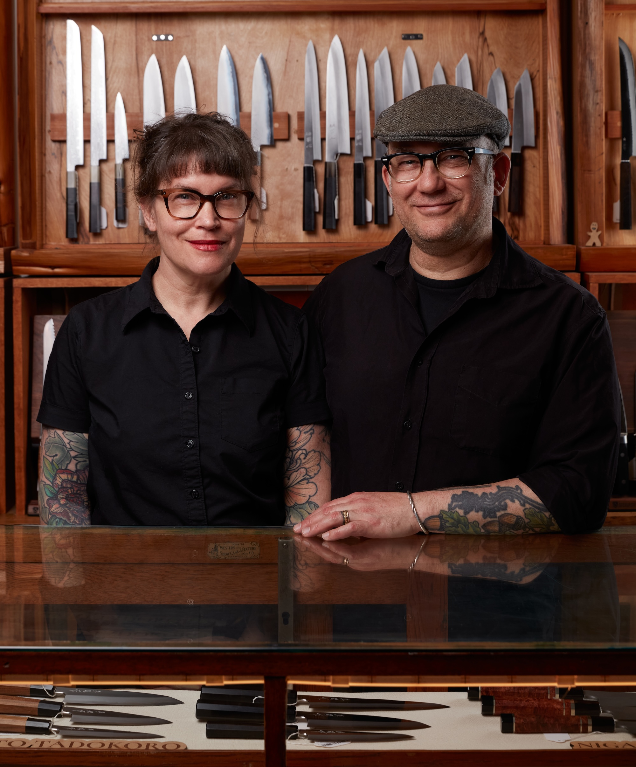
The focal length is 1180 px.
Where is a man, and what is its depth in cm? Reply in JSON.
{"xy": [460, 352], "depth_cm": 180.7}
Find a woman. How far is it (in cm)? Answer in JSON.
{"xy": [186, 365], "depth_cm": 176.1}
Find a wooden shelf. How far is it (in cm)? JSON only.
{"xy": [245, 261], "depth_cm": 239.7}
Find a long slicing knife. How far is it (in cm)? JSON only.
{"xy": [73, 126], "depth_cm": 251.4}
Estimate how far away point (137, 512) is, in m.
1.749
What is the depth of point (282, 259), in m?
2.400
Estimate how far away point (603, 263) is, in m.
2.384
